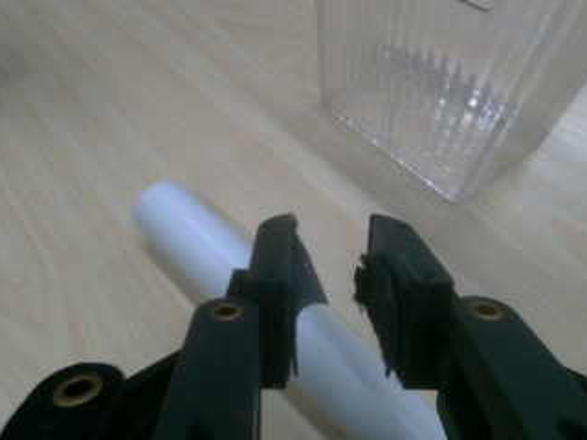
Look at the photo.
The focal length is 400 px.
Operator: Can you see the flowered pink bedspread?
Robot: nope
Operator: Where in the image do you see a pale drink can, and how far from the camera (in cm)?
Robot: I can't find the pale drink can in this picture.
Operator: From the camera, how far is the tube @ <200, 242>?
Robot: approx. 15.2 centimeters
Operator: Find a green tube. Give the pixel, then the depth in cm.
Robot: There isn't a green tube in this view.
